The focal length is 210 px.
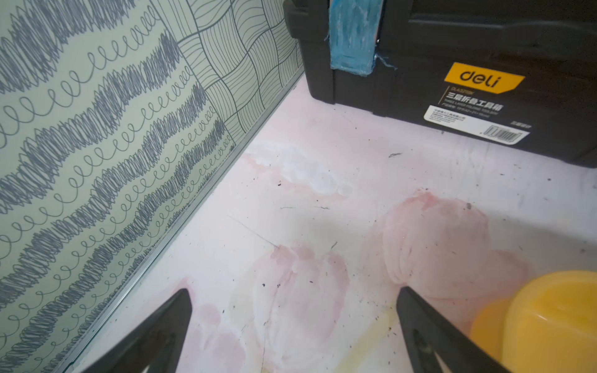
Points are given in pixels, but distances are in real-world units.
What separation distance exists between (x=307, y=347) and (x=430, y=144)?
9.12 inches

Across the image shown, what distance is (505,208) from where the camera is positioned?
193 millimetres

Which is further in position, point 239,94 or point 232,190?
point 239,94

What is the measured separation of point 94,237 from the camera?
22.7cm

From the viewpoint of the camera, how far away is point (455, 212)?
0.200 metres

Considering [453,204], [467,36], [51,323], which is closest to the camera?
[467,36]

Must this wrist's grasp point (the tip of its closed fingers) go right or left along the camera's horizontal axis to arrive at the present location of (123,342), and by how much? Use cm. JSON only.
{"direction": "left", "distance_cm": 5.4}

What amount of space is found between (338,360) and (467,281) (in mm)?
122

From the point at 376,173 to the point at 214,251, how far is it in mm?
196

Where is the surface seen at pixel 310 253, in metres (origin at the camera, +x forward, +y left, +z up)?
(0.208, -0.016, -0.067)

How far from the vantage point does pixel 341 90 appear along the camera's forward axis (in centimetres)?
26.3

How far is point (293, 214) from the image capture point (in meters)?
0.231

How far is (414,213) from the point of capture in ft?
0.677

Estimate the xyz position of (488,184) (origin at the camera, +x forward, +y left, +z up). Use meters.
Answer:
(0.206, -0.191, -0.003)

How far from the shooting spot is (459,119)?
0.214m

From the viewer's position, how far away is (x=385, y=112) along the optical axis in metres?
0.256

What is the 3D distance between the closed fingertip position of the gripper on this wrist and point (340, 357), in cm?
11.2

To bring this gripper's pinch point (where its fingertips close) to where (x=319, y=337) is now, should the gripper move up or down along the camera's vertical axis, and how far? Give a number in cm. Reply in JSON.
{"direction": "down", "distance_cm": 7.1}

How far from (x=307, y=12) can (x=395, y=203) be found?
195 mm

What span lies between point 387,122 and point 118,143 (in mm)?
303

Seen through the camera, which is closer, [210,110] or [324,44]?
[324,44]

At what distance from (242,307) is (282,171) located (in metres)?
0.143

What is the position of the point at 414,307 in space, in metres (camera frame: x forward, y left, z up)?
(0.083, -0.047, -0.046)

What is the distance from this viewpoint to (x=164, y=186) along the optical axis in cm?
27.6

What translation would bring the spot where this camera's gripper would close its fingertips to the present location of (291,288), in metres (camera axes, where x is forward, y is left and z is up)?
(0.101, 0.003, -0.043)

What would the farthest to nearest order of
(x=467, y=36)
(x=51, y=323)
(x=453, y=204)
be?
(x=51, y=323), (x=453, y=204), (x=467, y=36)
